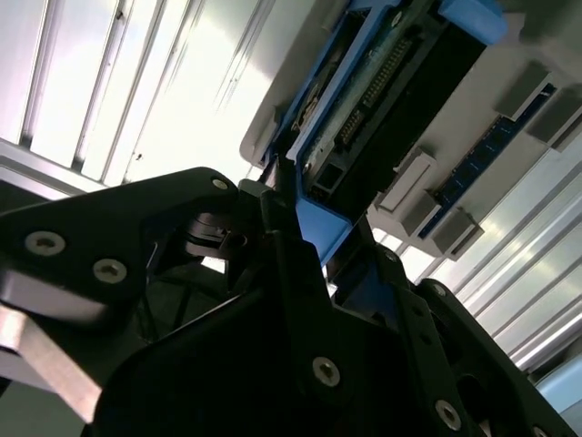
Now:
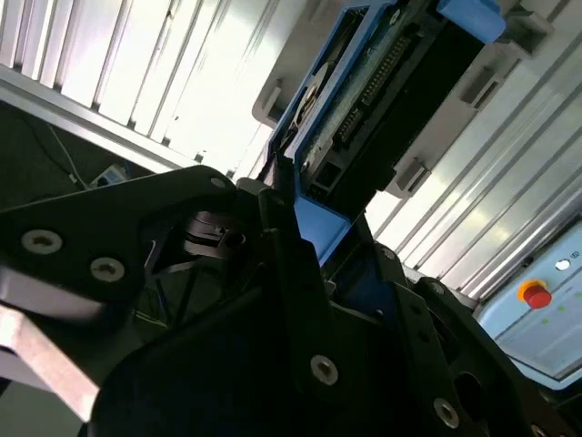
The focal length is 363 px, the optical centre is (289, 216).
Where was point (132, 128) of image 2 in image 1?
[78, 171]
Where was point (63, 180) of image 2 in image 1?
hidden
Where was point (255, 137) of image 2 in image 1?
hidden
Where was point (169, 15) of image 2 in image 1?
[121, 18]
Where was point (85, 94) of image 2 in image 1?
[11, 125]
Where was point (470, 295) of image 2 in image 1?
hidden
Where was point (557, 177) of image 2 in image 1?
out of view
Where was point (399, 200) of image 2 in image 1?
[434, 257]
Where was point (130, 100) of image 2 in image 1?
[75, 133]
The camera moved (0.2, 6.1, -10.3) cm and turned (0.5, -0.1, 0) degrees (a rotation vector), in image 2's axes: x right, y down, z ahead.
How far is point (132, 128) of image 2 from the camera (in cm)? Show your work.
Same point in image 1: (78, 171)
Lens distortion: small
Corrected for the turn = (78, 171) rotated by (-0.5, 0.1, 0) degrees = (79, 174)
Shift in x = 79 - 132 = -53 px
Pixels from centre = 79 - 289 = -210 px
Depth = (focal length × move right - pixels from centre × move ahead) / shift = (363 × 0.2 - (-210) × (-10.3)) / (-53) = (72.6 - 2163) / (-53) = -2090.4 / (-53) = 39.4 cm
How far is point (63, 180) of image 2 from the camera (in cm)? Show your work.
Same point in image 1: hidden, so can't triangulate
Depth by eye ≈ 129.9 cm
